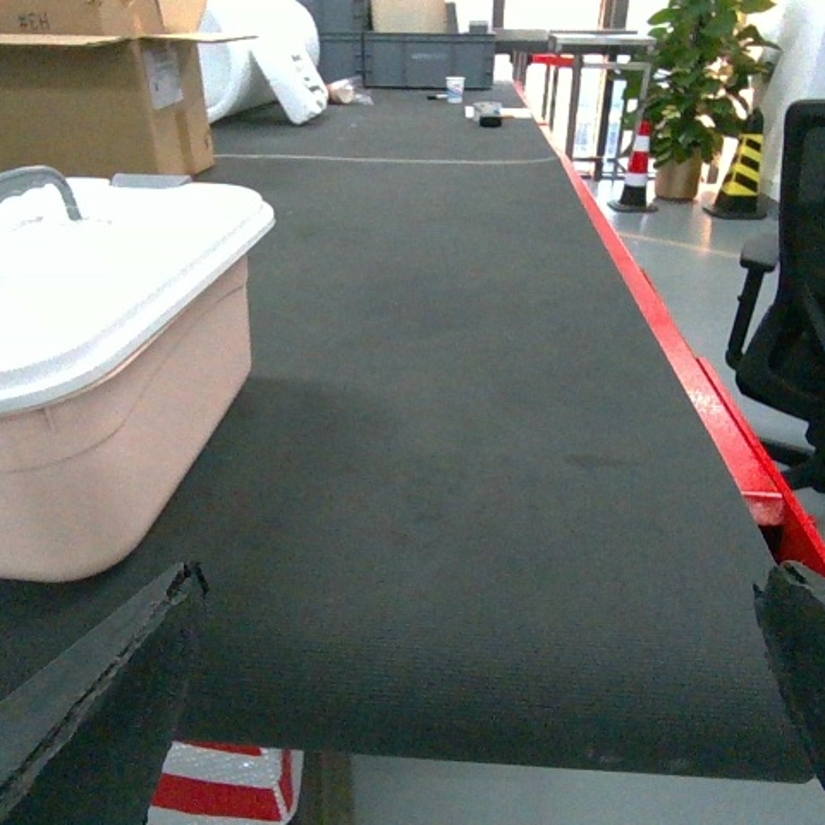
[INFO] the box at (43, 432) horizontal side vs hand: Left
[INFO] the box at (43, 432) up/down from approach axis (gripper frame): Down 9.3 cm
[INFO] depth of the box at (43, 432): 32.2 cm
